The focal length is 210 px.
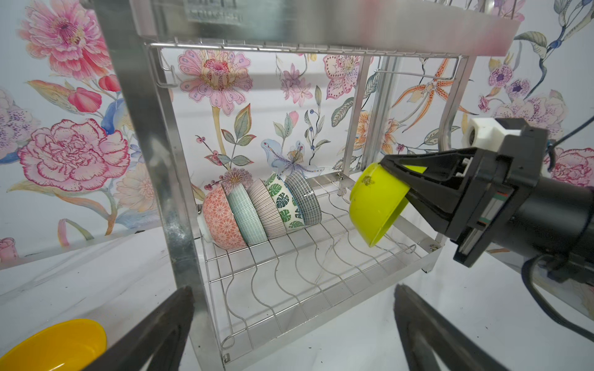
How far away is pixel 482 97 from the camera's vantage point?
0.458 metres

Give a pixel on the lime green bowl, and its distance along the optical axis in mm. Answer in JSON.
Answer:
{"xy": [376, 202], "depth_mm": 214}

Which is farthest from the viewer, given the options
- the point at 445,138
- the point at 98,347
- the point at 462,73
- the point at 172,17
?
the point at 445,138

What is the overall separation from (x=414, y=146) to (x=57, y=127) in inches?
32.00

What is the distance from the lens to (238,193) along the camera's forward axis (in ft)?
1.169

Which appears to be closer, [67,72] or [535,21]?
[67,72]

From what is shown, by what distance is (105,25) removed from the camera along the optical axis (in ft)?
0.389

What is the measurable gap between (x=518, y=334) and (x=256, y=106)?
0.614m

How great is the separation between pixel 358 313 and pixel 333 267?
83 mm

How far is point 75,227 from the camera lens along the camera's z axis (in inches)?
17.18

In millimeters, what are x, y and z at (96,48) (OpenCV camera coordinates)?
(-332, -207, 350)

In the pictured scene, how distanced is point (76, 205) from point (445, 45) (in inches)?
25.43

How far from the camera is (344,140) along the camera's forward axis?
699 mm

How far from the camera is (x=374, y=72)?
62.5cm

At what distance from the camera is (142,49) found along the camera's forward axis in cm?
13.0

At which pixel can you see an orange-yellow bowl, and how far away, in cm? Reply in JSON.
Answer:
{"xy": [54, 347], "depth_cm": 24.2}

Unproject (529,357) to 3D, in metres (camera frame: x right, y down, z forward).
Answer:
(0.324, 0.227, 0.287)

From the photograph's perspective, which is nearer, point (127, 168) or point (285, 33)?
point (285, 33)

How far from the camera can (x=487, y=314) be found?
33.4 centimetres
